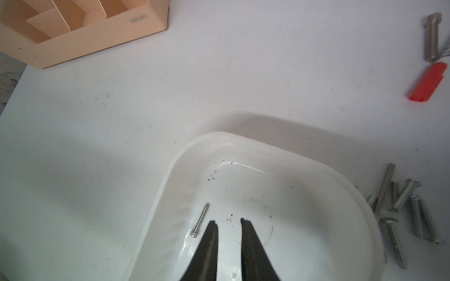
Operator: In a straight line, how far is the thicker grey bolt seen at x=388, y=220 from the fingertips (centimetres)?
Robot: 16.0 centimetres.
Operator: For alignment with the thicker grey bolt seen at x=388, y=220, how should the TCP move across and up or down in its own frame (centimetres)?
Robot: Right 15.1 centimetres, down 4.0 centimetres.
